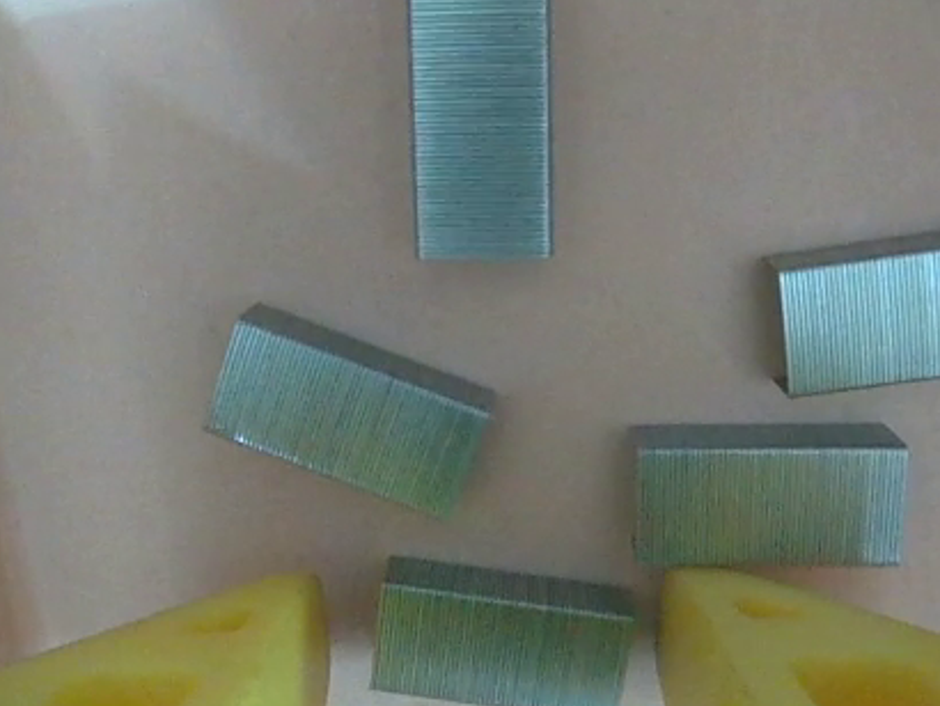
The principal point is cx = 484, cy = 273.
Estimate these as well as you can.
Suppose the fingertips of the gripper sit at the origin. Along the camera axes, x right, y down, z forward, where is the staples, in cm?
-0.1, -5.0, -1.4
